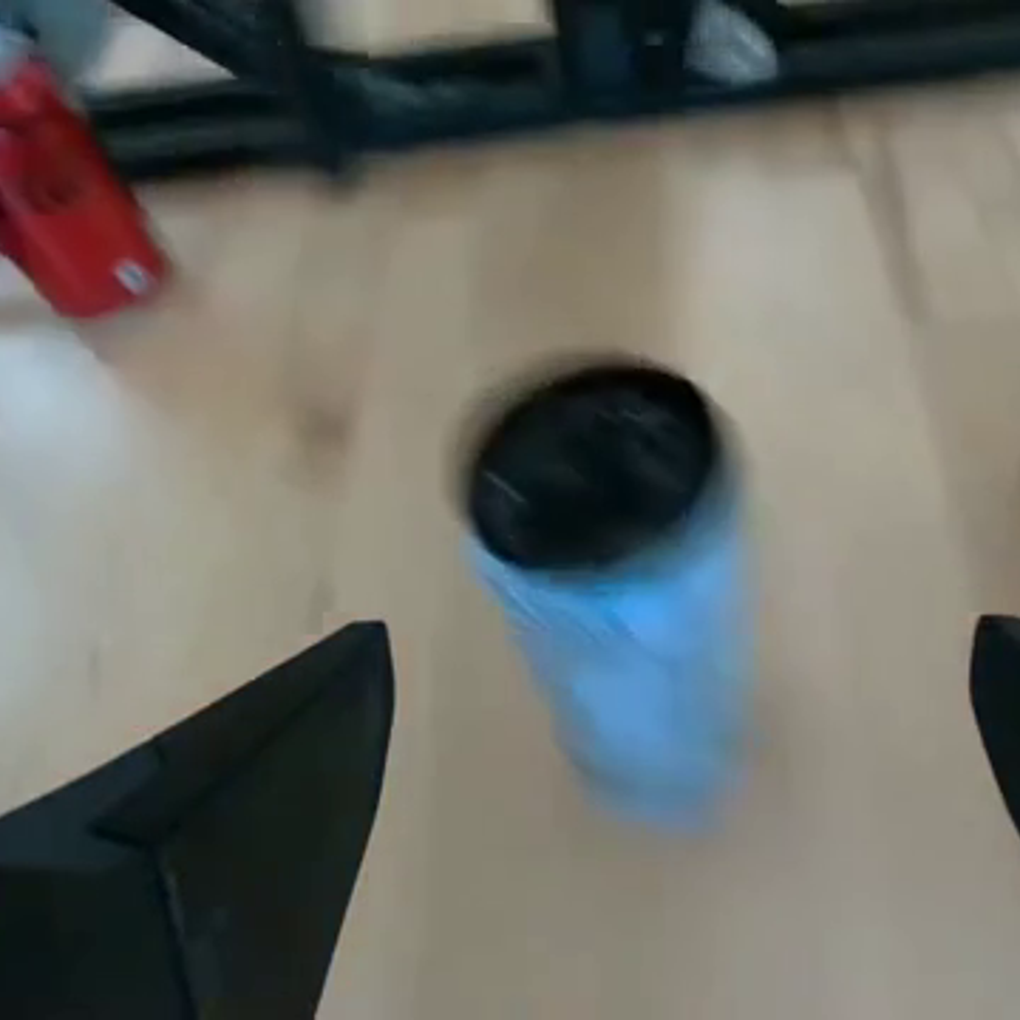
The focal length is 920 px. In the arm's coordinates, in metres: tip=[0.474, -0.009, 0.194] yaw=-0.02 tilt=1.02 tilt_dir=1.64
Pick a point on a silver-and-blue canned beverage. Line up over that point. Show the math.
Silver-and-blue canned beverage: pixel (604, 480)
Going straight down, the gripper lands at: (723, 981)
Offset right in the image ≈ -0.014 m
Offset up in the image ≈ 0.063 m
Image right, in the arm's axes = (cos(yaw), sin(yaw)) = (cos(-0.02), sin(-0.02)) = (1.000, -0.020)
Image up, in the arm's axes = (-sin(yaw), cos(yaw)) = (0.020, 1.000)
Move = offset right × image right + offset up × image up = -0.014 × (1.000, -0.020) + 0.063 × (0.020, 1.000) = (-0.013, 0.063) m
Target = tip + move = (0.474, -0.009) + (-0.013, 0.063) = (0.461, 0.054) m
Length of the move = √((-0.013)² + 0.063²) = 0.064 m
Already lined up (within 0.02 m)? 0.064 ≥ 0.02, so no
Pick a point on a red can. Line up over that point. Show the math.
Red can: pixel (7, 140)
Going straight down, the gripper lands at: (723, 981)
Offset right in the image ≈ -0.270 m
Offset up in the image ≈ 0.302 m
Image right, in the arm's axes = (cos(yaw), sin(yaw)) = (cos(-0.02), sin(-0.02)) = (1.000, -0.020)
Image up, in the arm's axes = (-sin(yaw), cos(yaw)) = (0.020, 1.000)
Move = offset right × image right + offset up × image up = -0.270 × (1.000, -0.020) + 0.302 × (0.020, 1.000) = (-0.264, 0.307) m
Target = tip + move = (0.474, -0.009) + (-0.264, 0.307) = (0.210, 0.298) m
Length of the move = √((-0.264)² + 0.307²) = 0.405 m
Already lined up (within 0.02 m)? 0.405 ≥ 0.02, so no
